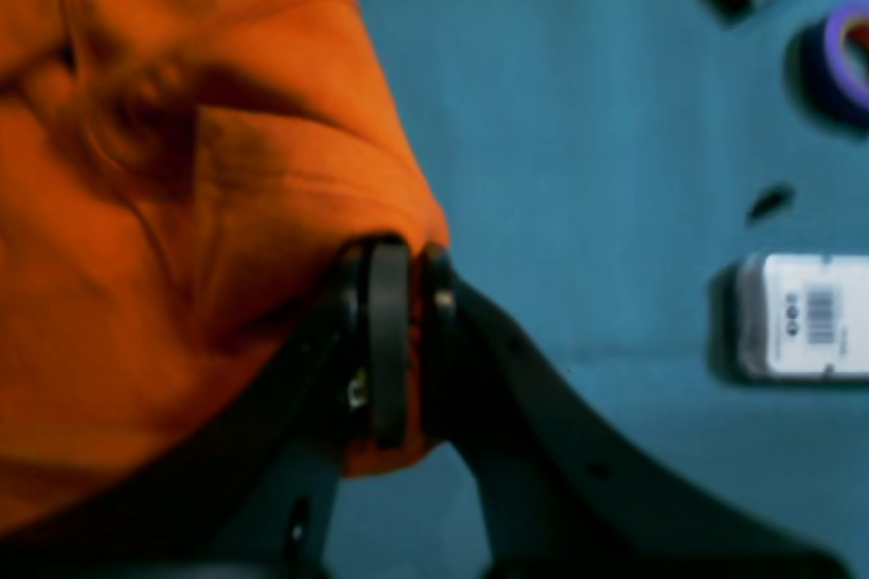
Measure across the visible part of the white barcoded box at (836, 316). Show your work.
Real size ≈ 4.7 cm
Endpoints: (836, 256), (836, 380)
Size in pixels = 380 - 256 = 124 px
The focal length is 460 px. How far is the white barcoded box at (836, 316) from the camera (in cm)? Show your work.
Depth = focal length × real size / size in pixels = 460 × 4.7 / 124 = 17.4 cm
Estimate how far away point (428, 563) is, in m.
0.184
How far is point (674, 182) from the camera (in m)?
0.189
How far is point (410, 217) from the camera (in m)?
0.111
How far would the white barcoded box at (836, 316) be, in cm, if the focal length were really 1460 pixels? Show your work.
Depth = focal length × real size / size in pixels = 1460 × 4.7 / 124 = 55.3 cm
